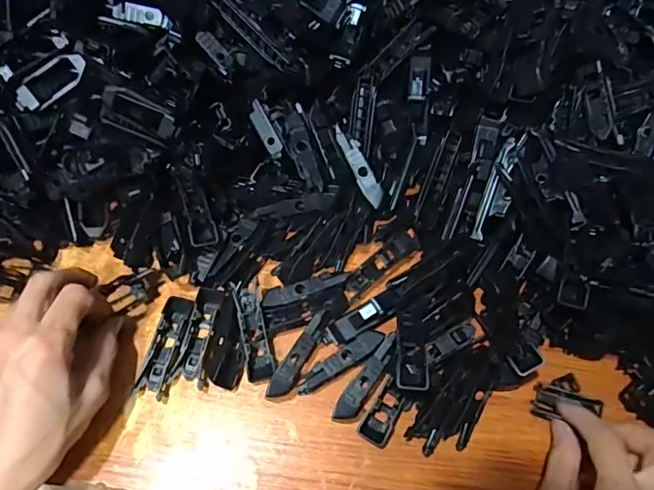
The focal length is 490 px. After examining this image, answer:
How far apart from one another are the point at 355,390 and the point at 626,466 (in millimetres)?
152

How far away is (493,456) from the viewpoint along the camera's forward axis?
0.32 meters

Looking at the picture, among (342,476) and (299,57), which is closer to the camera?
(342,476)

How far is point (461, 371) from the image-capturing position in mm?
317

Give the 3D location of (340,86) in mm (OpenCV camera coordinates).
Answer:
(10, -120, 369)

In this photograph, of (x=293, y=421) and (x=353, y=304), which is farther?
(x=353, y=304)

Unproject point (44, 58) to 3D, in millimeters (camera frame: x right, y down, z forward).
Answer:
(-177, -117, 306)

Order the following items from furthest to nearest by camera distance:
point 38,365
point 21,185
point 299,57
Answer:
point 299,57, point 21,185, point 38,365

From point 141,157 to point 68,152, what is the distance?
4.3 cm

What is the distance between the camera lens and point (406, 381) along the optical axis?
30.4 centimetres

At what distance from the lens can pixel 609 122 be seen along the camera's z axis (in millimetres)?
332

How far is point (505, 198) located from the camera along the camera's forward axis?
0.35 metres

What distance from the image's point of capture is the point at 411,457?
0.31 meters

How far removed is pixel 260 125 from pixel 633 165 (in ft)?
0.85

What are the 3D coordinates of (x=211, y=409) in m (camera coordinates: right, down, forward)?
(-0.076, 0.108, 0.321)

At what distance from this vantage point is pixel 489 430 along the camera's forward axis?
321 millimetres

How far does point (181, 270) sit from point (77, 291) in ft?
0.22

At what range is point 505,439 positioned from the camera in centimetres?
32.0

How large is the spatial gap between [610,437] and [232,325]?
0.766 ft

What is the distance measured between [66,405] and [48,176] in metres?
0.14

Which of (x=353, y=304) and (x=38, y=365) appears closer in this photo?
(x=38, y=365)

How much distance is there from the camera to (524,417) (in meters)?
0.33

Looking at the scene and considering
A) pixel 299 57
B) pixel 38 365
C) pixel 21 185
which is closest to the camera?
pixel 38 365
